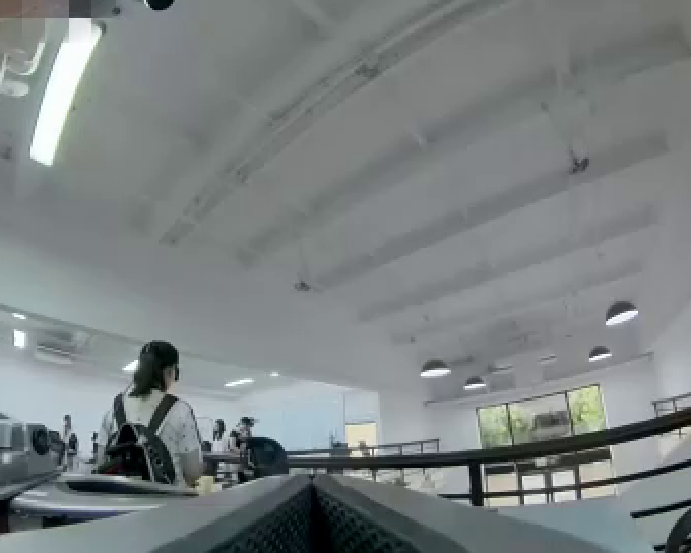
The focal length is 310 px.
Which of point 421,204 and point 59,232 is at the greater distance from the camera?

point 421,204

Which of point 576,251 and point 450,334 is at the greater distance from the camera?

point 450,334

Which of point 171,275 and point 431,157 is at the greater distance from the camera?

point 171,275

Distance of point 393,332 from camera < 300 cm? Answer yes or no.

No.

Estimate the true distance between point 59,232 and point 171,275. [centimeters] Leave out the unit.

146

